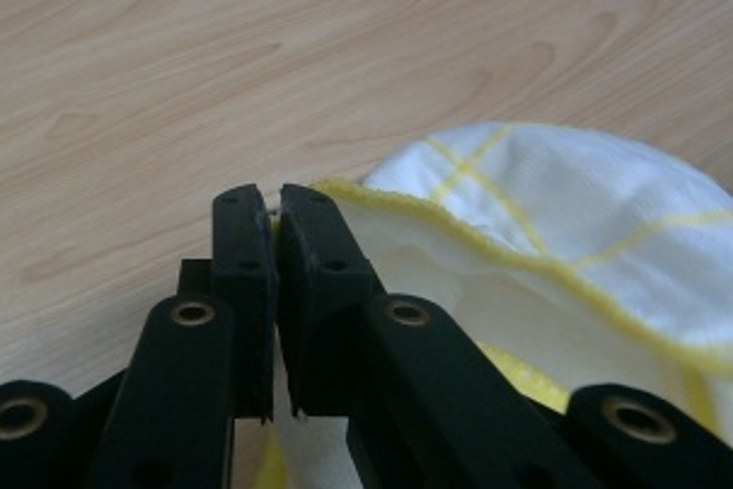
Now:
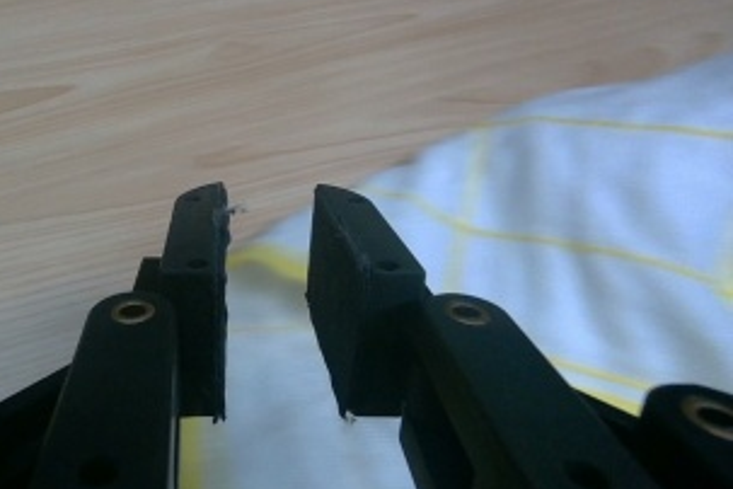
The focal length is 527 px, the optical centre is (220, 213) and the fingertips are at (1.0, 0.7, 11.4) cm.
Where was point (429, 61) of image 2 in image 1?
[294, 100]
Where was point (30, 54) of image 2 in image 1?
out of view
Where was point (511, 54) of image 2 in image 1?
[388, 75]
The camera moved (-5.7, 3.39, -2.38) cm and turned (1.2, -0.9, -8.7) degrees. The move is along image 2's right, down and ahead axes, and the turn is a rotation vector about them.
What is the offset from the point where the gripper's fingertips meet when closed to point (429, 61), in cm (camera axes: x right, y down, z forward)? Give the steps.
Match in image 1: (294, 100)
Lens distortion: small
Without the rotation = (294, 100) rotated by (-1.2, 0.9, 8.7) degrees = (318, 124)
Parallax in x = 318 - 429 = -111 px
Pixels from centre = 318 - 220 = 98 px
Depth = (focal length * move right - pixels from centre * move ahead) / parallax = (527 * (-5.7) - 98 * (-2.38)) / (-111) = (-3003.9 - (-233.24)) / (-111) = -2770.66 / (-111) = 25.0 cm
Right of the camera = (x - centre x) * depth / focal length = (429 - 220) * 25.0 / 527 = 9.9 cm
Down from the camera = (y - centre y) * depth / focal length = (61 - 213) * 25.0 / 527 = -7.2 cm
From the fingertips = (right, down, depth) - fingertips = (9.9, -7.2, 25.0) - (1.0, 0.7, 11.4) = (8.9, -7.9, 13.6) cm
Between the fingers? no
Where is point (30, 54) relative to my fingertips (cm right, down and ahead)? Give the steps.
Match in image 1: out of view, so can't triangulate
Depth: about 22.2 cm
Right of the camera = (x - centre x) * depth / focal length = (30 - 220) * 22.2 / 527 = -8.0 cm
Down from the camera = (y - centre y) * depth / focal length = (54 - 213) * 22.2 / 527 = -6.7 cm
From the fingertips = (right, down, depth) - fingertips = (-8.0, -6.7, 22.2) - (1.0, 0.7, 11.4) = (-9.0, -7.4, 10.8) cm
Between the fingers? no
